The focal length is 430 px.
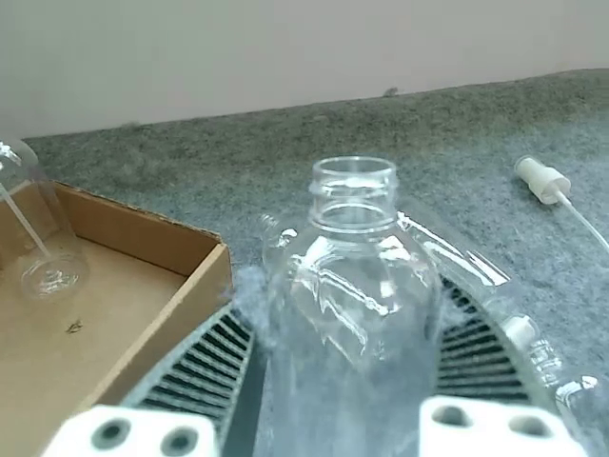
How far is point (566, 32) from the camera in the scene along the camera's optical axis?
50.5 centimetres

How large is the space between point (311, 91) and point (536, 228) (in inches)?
10.64

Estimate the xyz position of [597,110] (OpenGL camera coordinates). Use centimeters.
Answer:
(35.4, 13.8, -51.8)

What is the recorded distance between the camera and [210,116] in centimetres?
47.3

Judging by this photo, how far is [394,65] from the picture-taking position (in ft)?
1.589

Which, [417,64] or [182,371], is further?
[417,64]

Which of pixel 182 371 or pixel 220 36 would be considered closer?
pixel 182 371

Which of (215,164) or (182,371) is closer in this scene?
(182,371)

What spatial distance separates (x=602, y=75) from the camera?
23.73 inches

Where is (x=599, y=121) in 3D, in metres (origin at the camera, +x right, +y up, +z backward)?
(0.343, 0.121, -0.498)

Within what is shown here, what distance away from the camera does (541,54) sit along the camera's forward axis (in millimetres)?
519

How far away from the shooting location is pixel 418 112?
51.2 cm

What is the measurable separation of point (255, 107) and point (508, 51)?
30.4 cm

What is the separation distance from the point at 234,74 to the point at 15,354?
320 millimetres

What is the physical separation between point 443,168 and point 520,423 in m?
0.362

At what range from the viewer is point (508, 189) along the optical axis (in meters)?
0.384

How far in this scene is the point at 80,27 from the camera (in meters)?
0.385

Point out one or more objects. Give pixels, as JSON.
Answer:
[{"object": "uncapped bottle", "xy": [352, 276]}]
